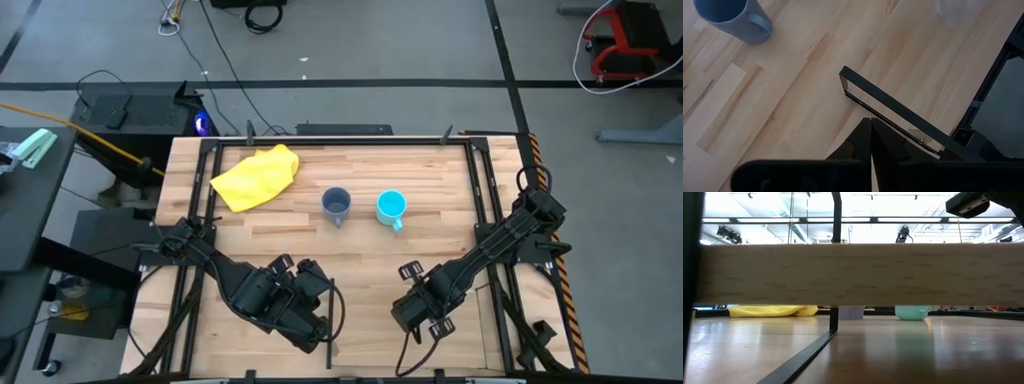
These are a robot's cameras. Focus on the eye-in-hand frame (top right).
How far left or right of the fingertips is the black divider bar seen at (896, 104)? 31 millimeters to the right
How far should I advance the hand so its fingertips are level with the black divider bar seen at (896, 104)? 63 millimeters
